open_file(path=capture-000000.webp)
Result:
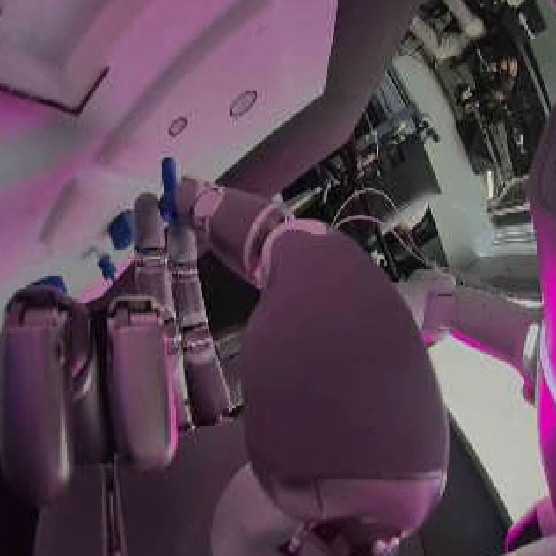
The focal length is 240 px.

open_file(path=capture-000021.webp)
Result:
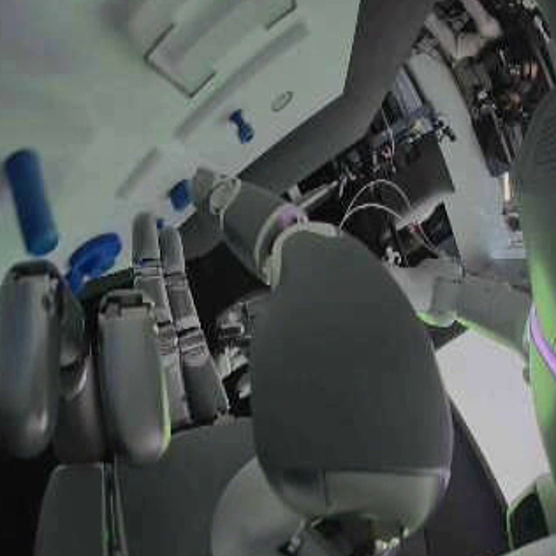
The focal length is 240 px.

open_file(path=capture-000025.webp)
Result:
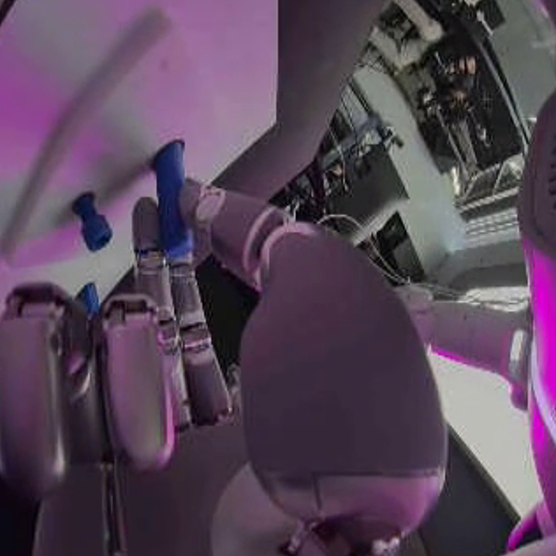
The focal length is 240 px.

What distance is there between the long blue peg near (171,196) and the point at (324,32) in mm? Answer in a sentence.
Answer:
Taking depth into account, the long blue peg near (171,196) and the point at (324,32) are 144mm apart.
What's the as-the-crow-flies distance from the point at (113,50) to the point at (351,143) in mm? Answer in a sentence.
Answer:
The distance of the point at (113,50) from the point at (351,143) is about 1481mm.
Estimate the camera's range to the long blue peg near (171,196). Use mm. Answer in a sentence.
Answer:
The estimated depth of the long blue peg near (171,196) from the camera is 108mm.
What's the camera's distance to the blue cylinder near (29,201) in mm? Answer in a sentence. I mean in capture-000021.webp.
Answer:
The estimated depth of the blue cylinder near (29,201) from the camera is 57mm.
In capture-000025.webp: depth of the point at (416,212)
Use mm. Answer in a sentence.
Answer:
The photo places the point at (416,212) at a depth of 2943mm.
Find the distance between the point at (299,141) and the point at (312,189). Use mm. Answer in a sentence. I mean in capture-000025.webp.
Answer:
In the real scene, the point at (299,141) and the point at (312,189) are separated by 467mm, point to point.
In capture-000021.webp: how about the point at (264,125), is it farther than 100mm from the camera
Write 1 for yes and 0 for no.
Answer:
1
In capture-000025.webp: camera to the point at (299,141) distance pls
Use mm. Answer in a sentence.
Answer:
Measured from the camera, the point at (299,141) is 351mm away.
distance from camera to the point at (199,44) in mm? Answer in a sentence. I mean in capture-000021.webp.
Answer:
The point at (199,44) has a depth from the camera of 81mm.
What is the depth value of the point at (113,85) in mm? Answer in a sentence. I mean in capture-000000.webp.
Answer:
Measured from the camera, the point at (113,85) is 70mm away.
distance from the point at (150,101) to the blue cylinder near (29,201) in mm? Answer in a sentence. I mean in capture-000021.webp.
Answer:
The distance from the point at (150,101) to the blue cylinder near (29,201) is 80mm.
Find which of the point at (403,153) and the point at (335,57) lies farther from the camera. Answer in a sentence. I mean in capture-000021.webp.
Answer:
Given the point at (403,153) and the point at (335,57), the farther one from the lens is the point at (403,153).
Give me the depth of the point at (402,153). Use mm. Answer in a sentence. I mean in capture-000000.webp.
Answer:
The point at (402,153) is at a depth of 1340mm.
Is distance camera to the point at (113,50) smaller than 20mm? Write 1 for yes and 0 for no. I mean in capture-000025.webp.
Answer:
0
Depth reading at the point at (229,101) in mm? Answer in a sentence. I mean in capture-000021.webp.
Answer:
The point at (229,101) has a depth from the camera of 149mm.
